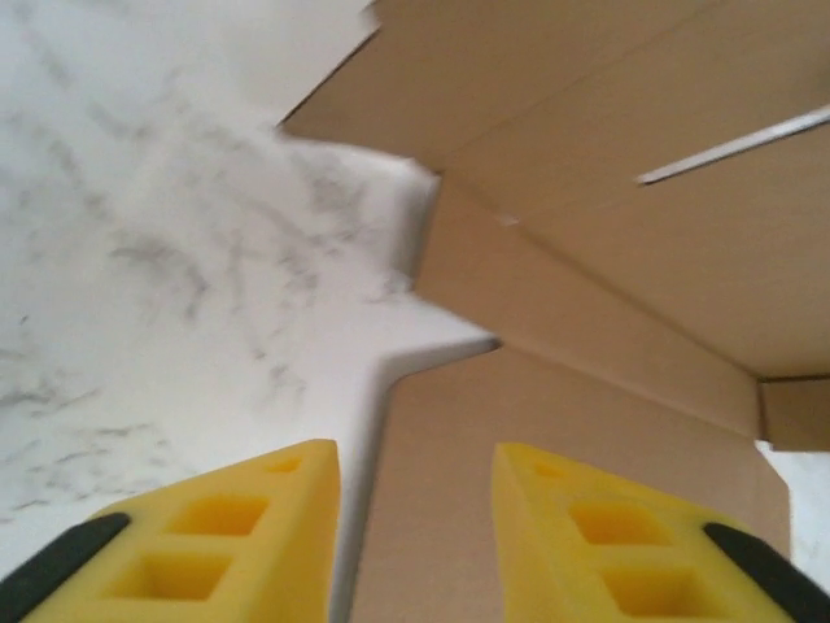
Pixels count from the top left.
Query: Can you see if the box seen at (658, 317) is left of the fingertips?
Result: no
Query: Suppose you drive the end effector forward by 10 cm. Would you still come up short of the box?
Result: yes
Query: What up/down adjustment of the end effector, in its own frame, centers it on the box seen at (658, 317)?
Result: 6.3 cm down
